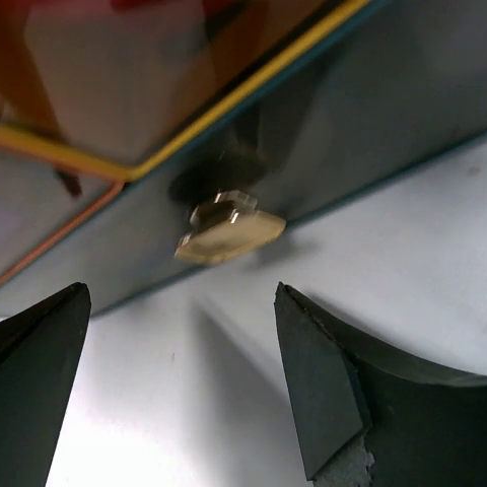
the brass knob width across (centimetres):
3.5
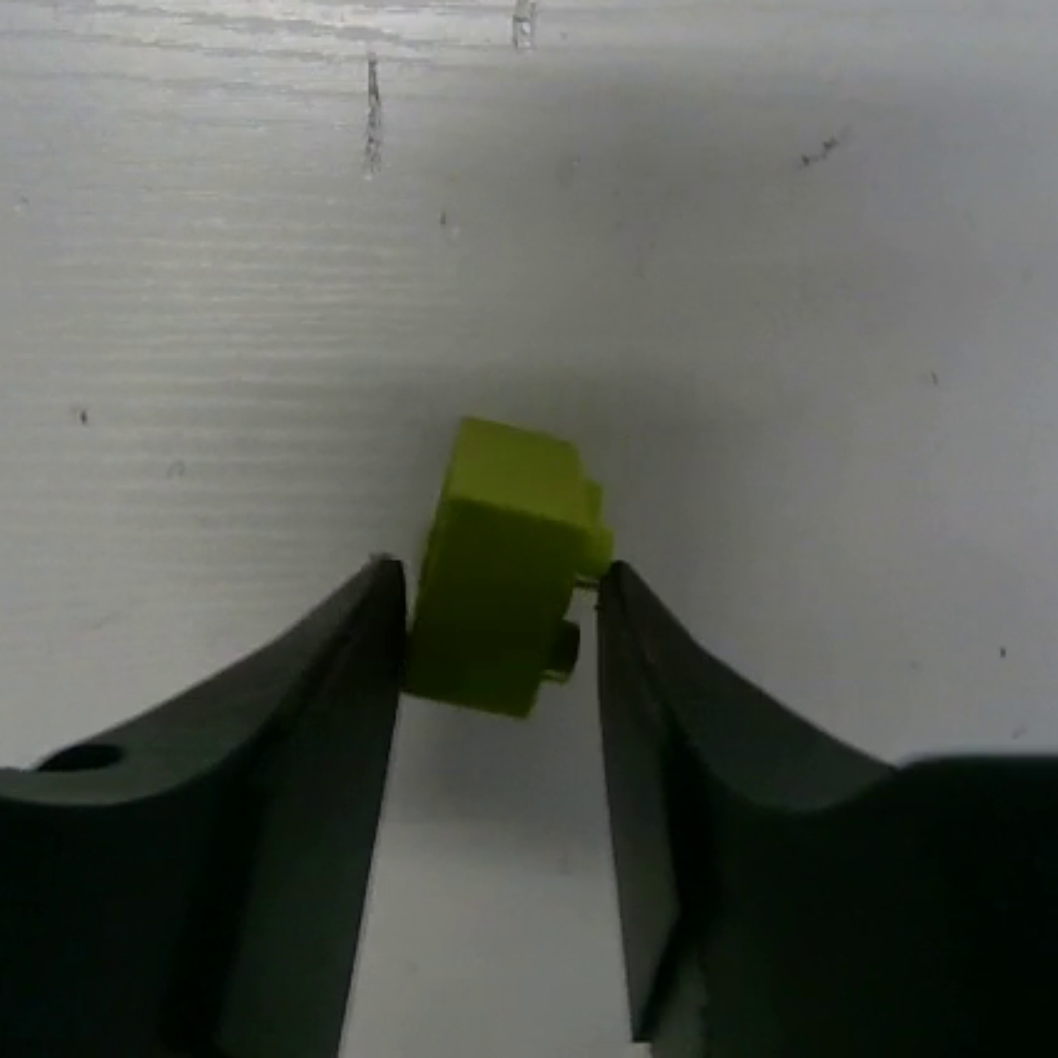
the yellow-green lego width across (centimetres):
2.1
